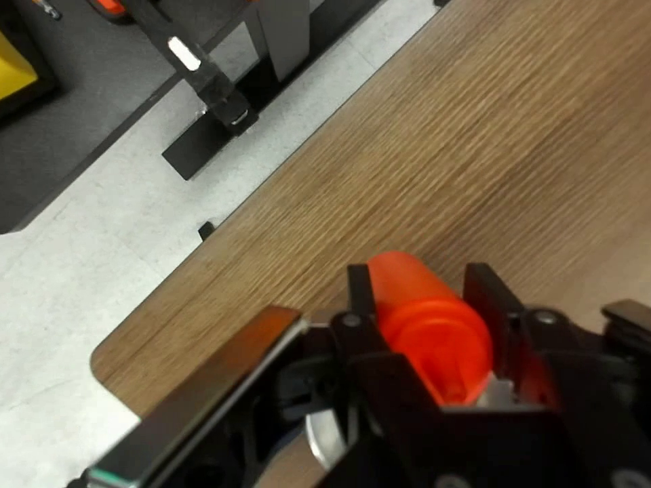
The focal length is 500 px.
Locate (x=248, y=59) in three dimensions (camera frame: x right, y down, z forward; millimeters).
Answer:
(-149, -358, 972)

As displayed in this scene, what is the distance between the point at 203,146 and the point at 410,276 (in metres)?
0.870

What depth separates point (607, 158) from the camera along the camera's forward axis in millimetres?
348

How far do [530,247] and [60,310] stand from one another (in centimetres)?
97.1

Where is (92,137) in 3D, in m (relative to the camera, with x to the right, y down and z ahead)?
(-0.136, -0.062, 0.294)

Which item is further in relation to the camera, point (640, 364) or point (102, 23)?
point (102, 23)

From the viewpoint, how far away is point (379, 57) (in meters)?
1.001

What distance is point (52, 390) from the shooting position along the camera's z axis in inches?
41.32

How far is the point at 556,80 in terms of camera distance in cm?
34.1

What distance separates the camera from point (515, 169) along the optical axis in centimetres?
34.6

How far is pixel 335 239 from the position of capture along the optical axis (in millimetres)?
340

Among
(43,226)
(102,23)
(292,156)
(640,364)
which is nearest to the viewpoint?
(640,364)

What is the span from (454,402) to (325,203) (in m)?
0.256

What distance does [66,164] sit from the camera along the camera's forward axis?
0.295 metres

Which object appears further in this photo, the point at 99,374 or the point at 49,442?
the point at 49,442

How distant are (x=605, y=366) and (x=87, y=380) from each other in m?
1.122

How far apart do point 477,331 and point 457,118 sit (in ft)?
0.802

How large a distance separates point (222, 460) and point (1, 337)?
115.8 centimetres

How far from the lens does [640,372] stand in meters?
0.105

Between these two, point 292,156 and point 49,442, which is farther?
point 49,442

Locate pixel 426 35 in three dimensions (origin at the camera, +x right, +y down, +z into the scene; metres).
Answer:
(0.068, -0.140, 0.333)

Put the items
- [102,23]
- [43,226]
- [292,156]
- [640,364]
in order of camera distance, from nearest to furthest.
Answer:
[640,364]
[102,23]
[292,156]
[43,226]

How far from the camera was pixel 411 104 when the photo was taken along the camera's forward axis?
1.106ft
